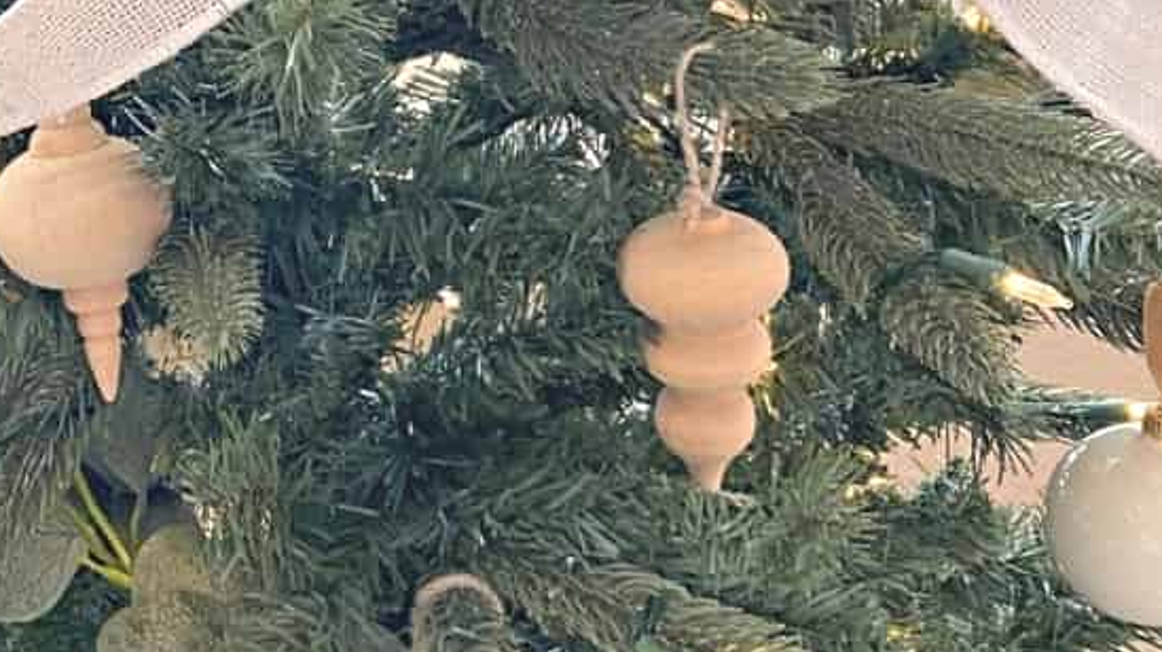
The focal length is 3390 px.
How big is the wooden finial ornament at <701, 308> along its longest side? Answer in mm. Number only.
127

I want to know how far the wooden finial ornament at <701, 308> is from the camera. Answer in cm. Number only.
96

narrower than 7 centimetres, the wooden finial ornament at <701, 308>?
Yes

